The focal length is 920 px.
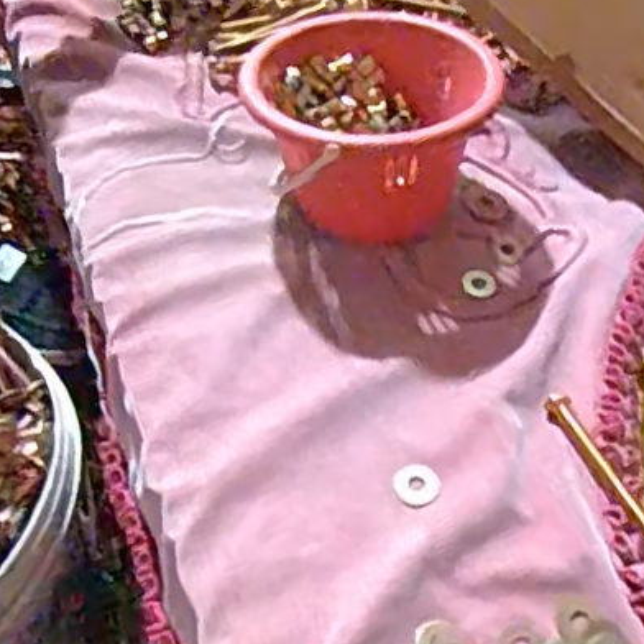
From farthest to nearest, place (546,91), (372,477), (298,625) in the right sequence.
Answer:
1. (546,91)
2. (372,477)
3. (298,625)

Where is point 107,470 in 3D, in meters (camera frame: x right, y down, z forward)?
(-0.144, 0.097, 0.655)

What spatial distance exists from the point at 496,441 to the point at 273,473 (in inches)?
5.26

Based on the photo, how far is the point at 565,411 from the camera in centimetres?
56.8

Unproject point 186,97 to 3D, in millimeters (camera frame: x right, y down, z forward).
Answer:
(-111, -186, 747)

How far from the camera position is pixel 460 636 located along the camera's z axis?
0.486m

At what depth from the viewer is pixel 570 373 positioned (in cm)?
58.1

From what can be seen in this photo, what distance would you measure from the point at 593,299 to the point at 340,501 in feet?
0.749

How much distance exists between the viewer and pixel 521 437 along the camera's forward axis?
1.831 feet

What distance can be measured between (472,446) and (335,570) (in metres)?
0.111

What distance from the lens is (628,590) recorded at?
498 millimetres

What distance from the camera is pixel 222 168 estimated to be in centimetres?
70.6

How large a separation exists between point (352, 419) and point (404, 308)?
0.335 feet

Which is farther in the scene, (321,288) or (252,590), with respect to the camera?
(321,288)

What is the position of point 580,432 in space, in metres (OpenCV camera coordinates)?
(0.158, 0.066, 0.561)

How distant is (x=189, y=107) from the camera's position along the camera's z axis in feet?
2.430

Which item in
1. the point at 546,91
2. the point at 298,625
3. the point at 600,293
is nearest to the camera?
the point at 298,625

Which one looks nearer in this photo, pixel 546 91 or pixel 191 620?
pixel 191 620

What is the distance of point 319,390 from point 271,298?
0.083 metres

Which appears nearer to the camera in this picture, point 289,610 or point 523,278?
point 289,610

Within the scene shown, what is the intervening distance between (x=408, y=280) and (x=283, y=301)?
9.0cm

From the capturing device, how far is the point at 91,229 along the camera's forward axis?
0.675 m

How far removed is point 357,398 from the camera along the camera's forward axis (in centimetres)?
57.7
